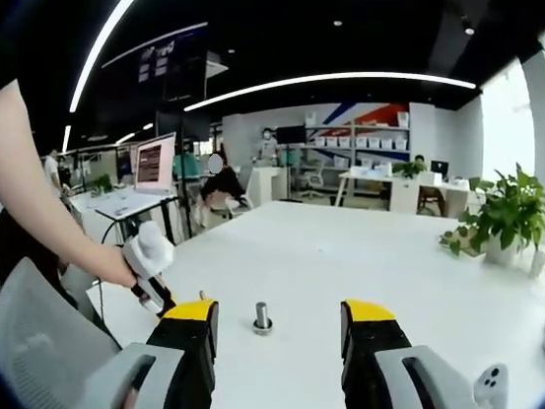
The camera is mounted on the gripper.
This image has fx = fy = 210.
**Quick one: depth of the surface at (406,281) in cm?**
Depth: 43.1 cm.

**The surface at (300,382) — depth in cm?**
21.7 cm.

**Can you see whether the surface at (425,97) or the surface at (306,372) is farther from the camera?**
The surface at (425,97) is deeper.

